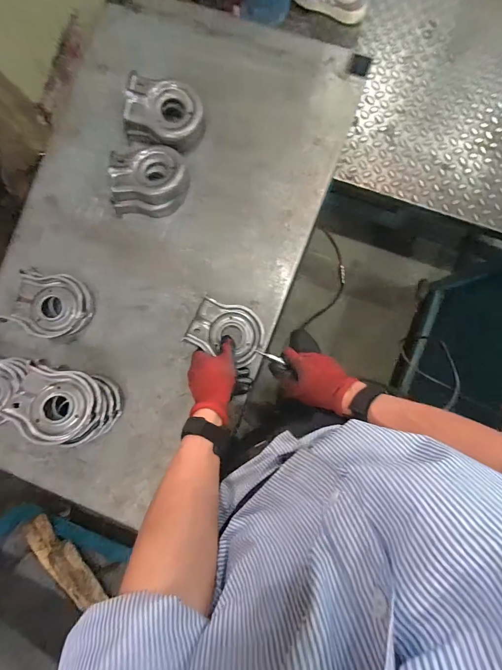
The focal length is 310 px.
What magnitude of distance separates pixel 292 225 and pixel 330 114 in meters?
0.202

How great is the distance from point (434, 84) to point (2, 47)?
1.089 meters

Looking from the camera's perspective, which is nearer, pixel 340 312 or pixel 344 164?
pixel 344 164

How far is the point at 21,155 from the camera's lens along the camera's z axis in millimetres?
1163

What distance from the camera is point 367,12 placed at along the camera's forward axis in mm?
957

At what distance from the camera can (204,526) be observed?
311 mm

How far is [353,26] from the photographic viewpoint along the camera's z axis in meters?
0.972

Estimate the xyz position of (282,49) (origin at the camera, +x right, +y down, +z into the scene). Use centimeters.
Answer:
(5.5, -50.1, 55.1)

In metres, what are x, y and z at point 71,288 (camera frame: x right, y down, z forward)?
(-0.307, -0.080, 0.537)

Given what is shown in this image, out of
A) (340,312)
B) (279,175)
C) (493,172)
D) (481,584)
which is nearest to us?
(481,584)

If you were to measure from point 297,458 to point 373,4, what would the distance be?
52.47 inches

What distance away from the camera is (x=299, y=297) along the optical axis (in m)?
1.332

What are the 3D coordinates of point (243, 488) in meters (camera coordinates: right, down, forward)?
(-0.009, 0.177, 0.364)

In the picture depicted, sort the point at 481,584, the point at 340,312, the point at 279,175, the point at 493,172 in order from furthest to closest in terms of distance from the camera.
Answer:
the point at 340,312
the point at 493,172
the point at 279,175
the point at 481,584

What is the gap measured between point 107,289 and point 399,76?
1094mm

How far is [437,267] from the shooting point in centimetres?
124.8

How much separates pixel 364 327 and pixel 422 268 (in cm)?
33.2

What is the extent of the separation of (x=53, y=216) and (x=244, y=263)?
35.2 centimetres

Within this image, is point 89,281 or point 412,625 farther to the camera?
point 89,281

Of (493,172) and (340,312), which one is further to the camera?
(340,312)

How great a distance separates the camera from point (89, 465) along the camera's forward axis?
1.796 feet

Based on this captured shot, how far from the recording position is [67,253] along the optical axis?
0.556 metres

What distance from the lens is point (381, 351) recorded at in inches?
48.82
